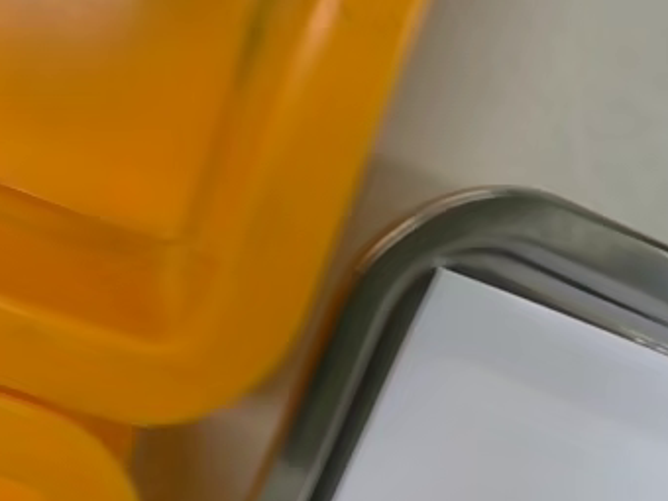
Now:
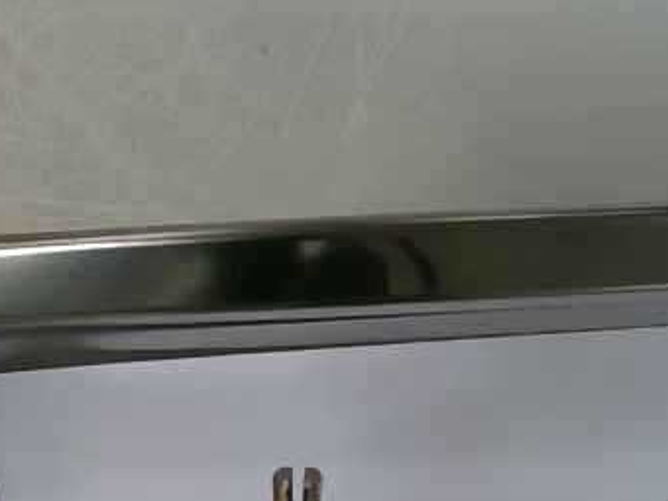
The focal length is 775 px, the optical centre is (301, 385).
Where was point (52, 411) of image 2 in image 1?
[467, 310]
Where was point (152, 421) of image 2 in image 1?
[518, 342]
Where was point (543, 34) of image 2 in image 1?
out of view
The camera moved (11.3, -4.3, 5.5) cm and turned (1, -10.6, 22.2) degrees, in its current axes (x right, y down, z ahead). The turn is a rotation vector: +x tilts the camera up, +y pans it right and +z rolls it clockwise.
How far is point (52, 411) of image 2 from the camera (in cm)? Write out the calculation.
Same point in image 1: (467, 310)
Lens distortion: small
With the camera's turn undone = (467, 310) rotated by (-1, 10.6, -22.2) degrees = (579, 231)
Parallax in x = 579 − 52 = 527 px
Pixels from centre = 579 − 301 = 278 px
Depth = (focal length × move right − pixels from centre × move ahead) / parallax = (775 × 11.3 − 278 × 5.5) / 527 = (8757.5 − 1529) / 527 = 7228.5 / 527 = 13.7 cm
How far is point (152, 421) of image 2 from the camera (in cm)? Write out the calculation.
Same point in image 1: (518, 342)
Lens distortion: small
With the camera's turn undone = (518, 342) rotated by (-1, 10.6, -22.2) degrees = (646, 240)
Parallax in x = 646 − 152 = 494 px
Pixels from centre = 646 − 301 = 345 px
Depth = (focal length × move right − pixels from centre × move ahead) / parallax = (775 × 11.3 − 345 × 5.5) / 494 = (8757.5 − 1897.5) / 494 = 6860 / 494 = 13.9 cm
